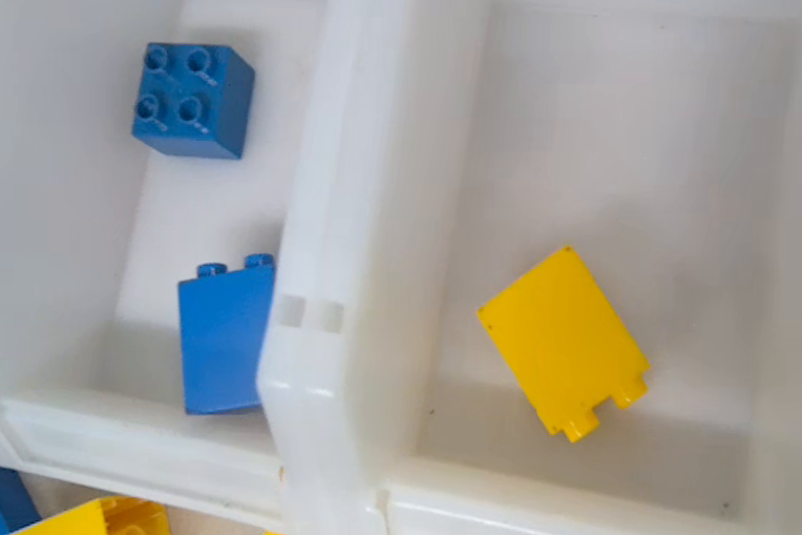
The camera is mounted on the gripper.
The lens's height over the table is 22.8 cm.
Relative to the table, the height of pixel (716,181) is 0.0 cm.
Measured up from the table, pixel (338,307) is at 8.0 cm.
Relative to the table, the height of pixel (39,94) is 5.6 cm.
